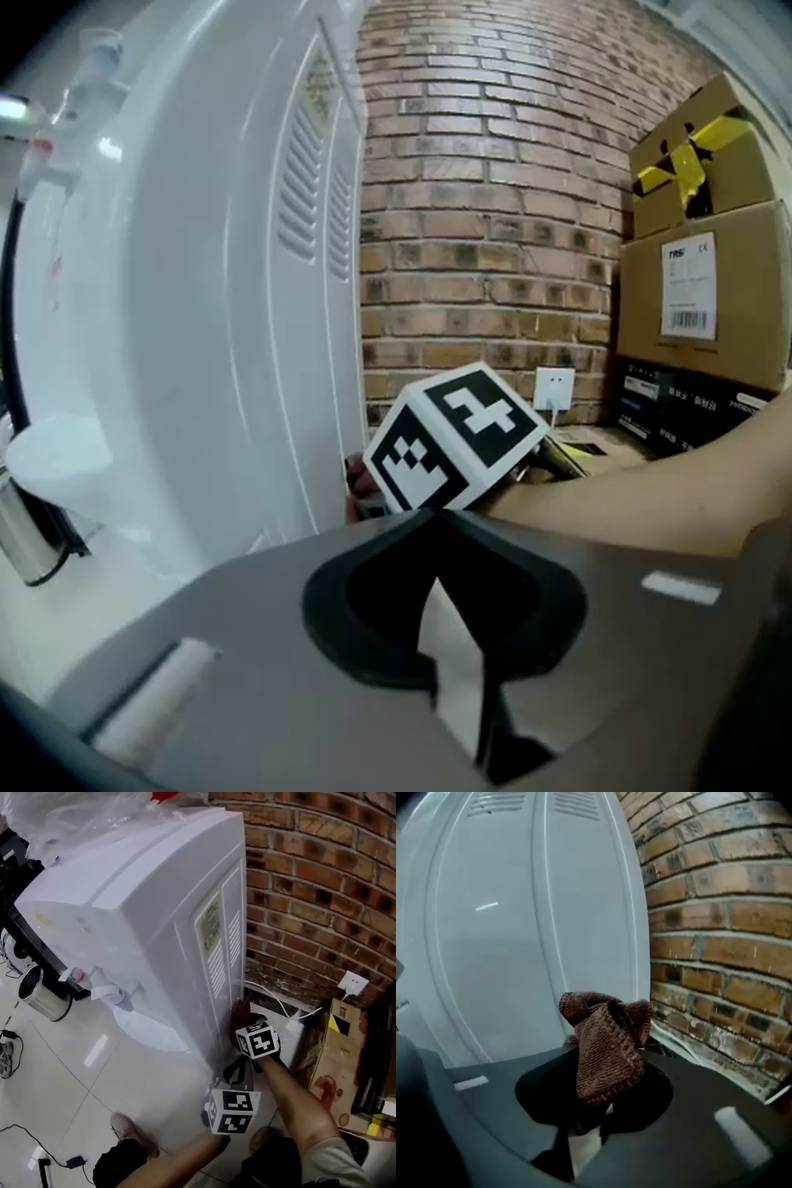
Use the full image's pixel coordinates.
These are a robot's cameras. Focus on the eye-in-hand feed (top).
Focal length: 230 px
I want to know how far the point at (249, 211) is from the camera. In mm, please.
91 millimeters.
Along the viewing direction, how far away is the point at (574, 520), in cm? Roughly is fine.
8 centimeters.
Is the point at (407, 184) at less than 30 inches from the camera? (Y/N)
Y.
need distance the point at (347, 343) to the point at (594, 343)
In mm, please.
476 millimeters.
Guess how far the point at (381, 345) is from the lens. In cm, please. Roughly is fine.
45 centimeters.
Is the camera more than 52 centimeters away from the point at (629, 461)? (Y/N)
N.
